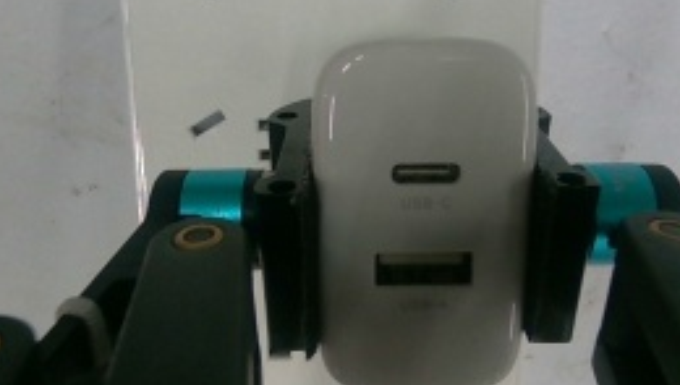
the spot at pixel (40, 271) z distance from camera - 157 mm.
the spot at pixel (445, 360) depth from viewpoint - 95 mm.
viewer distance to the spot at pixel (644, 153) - 152 mm.
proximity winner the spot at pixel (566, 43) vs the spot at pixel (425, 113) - The spot at pixel (425, 113).
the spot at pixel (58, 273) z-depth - 158 mm.
